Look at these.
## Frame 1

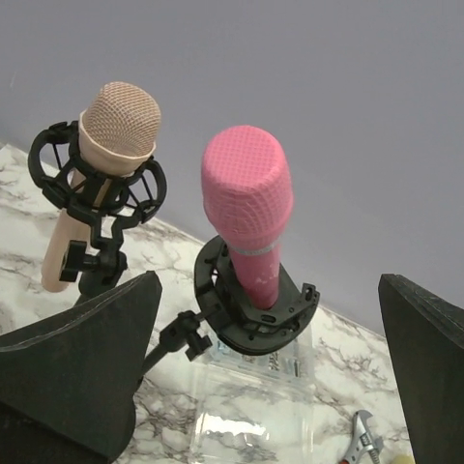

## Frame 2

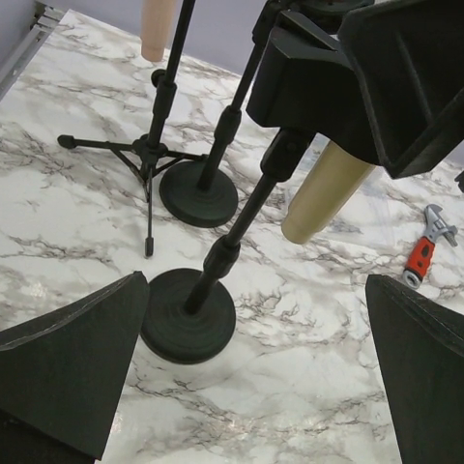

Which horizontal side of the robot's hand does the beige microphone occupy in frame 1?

Left.

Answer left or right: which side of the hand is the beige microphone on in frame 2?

Right.

